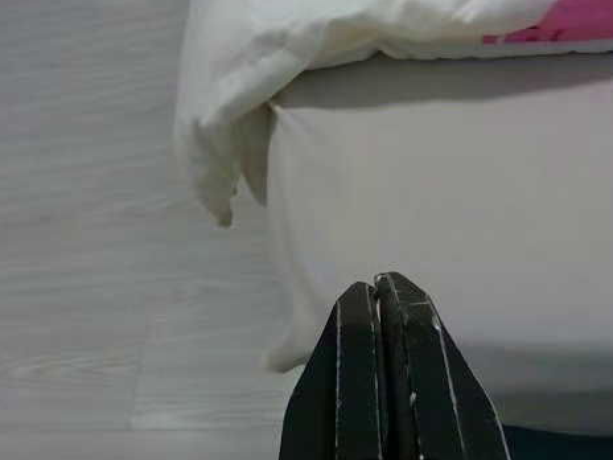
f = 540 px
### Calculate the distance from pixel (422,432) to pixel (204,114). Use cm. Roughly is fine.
I'd say 25 centimeters.

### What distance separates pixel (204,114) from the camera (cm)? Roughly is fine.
About 29 centimeters.

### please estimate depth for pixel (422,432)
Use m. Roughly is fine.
Close to 0.06 meters.

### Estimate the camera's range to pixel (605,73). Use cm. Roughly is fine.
Roughly 23 centimeters.

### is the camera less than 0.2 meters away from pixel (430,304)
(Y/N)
Y

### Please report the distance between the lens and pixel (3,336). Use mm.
Depth: 780 millimeters.

